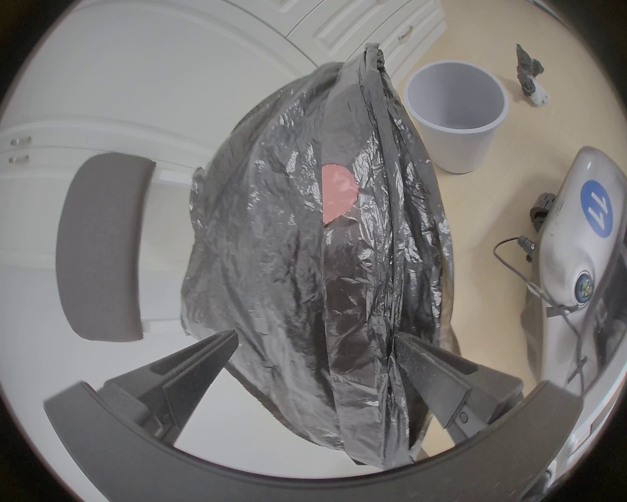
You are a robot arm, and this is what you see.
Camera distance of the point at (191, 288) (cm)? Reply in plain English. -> Measured from the camera, the point at (191, 288) is 26.3 cm away.
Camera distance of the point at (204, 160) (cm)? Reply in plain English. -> The estimated depth of the point at (204, 160) from the camera is 36.0 cm.
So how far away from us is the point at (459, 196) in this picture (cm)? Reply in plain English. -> The point at (459, 196) sits 37.5 cm from the camera.
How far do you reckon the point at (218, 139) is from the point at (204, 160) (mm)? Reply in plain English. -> The segment joining the point at (218, 139) and the point at (204, 160) has a length of 65 mm.
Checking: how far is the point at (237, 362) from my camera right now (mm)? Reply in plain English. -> The point at (237, 362) sits 185 mm from the camera.
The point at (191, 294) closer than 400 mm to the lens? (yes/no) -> Yes
